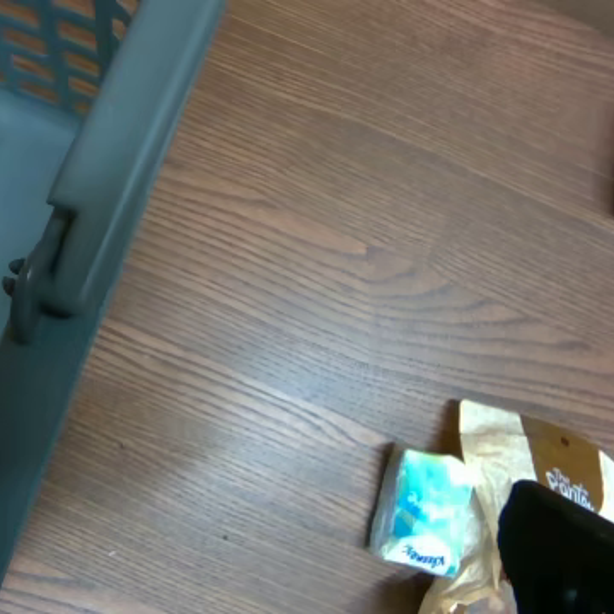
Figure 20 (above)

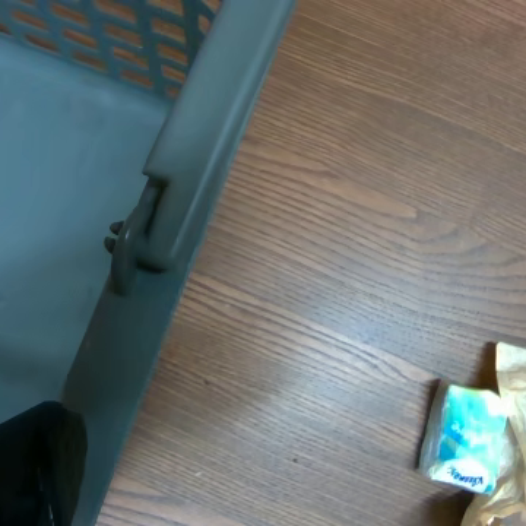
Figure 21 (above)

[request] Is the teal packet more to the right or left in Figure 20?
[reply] right
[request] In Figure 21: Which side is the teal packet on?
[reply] right
